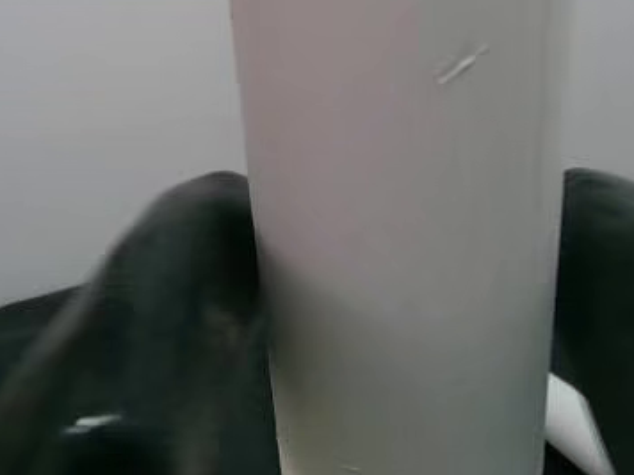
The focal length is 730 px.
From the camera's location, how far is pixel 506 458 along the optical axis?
85 millimetres

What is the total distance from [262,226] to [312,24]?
0.95 inches

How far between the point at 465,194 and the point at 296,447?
0.040 m

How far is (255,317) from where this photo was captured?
0.085 meters

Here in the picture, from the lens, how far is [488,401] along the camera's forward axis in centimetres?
8.0

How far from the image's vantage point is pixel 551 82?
69 mm

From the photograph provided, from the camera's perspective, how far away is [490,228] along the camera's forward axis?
7.1cm

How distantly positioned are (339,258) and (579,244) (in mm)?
26

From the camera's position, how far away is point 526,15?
0.065 meters

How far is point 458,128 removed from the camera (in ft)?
0.218

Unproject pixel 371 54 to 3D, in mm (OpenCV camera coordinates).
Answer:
(5, -17, 65)

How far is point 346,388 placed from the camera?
0.266 ft

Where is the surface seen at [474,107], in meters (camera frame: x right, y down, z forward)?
(0.014, -0.012, 0.066)

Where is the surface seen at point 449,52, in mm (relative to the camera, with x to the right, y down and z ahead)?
(12, -17, 64)

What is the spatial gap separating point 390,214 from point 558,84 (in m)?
0.021

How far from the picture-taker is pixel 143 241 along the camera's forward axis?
0.251 ft
